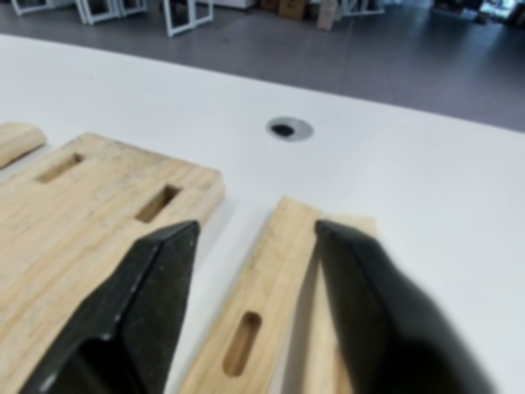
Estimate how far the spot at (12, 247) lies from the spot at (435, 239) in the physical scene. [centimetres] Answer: 28.8
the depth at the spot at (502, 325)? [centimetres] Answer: 15.7
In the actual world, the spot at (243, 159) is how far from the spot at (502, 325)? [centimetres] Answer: 23.7
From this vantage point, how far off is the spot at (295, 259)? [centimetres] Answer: 15.5
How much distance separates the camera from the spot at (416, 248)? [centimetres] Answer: 19.4
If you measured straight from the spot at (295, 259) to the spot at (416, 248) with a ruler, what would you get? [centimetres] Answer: 10.7
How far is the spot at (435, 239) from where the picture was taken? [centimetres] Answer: 20.1
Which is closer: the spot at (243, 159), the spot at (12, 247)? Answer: spot at (12, 247)
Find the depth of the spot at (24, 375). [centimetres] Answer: 9.9
